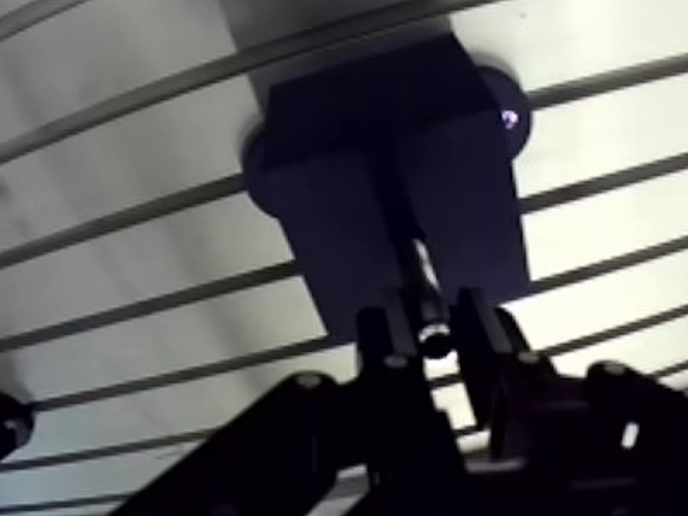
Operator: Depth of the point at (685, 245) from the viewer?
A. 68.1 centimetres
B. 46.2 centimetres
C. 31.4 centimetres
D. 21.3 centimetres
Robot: C.
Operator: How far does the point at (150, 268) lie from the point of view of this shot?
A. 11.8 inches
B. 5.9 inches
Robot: A.
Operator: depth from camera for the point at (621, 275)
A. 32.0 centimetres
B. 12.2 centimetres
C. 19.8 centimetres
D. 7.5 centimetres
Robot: A.
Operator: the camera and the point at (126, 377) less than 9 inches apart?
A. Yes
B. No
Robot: B.
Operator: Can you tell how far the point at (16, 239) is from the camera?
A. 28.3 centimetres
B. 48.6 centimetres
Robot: A.
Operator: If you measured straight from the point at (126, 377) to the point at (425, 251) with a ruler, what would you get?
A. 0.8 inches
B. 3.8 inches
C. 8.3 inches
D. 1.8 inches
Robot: C.
